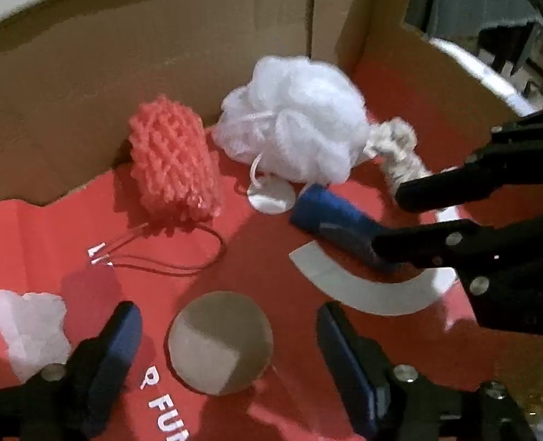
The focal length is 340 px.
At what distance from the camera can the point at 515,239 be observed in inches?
3.66

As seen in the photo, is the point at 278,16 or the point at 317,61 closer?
the point at 278,16

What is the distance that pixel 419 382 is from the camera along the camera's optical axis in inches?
2.94

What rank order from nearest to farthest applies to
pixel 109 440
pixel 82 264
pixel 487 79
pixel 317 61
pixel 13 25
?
pixel 13 25 → pixel 109 440 → pixel 82 264 → pixel 317 61 → pixel 487 79

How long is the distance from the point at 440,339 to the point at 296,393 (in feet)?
0.302

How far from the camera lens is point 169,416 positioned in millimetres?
146

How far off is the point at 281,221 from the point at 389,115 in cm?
14.6

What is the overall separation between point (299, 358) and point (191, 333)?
5.9cm

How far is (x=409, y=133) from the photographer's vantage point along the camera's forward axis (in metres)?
0.212

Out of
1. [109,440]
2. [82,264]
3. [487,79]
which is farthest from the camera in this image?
[487,79]

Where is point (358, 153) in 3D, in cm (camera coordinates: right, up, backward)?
(6.0, 4.5, -22.0)

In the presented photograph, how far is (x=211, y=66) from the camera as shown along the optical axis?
207 millimetres

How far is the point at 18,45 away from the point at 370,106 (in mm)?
269

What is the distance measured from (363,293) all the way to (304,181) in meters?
0.076

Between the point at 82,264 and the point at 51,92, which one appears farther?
the point at 82,264

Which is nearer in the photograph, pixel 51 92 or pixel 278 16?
pixel 51 92

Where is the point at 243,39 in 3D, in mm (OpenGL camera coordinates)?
(-16, 123, -203)

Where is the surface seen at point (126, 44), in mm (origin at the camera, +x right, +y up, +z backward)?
(-80, 102, -161)

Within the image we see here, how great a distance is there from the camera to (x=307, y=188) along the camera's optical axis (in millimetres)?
206

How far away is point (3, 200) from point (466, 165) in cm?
28.4

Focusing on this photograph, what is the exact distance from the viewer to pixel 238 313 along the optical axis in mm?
167

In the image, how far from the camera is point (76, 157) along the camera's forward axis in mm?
196

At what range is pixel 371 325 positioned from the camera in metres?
0.179
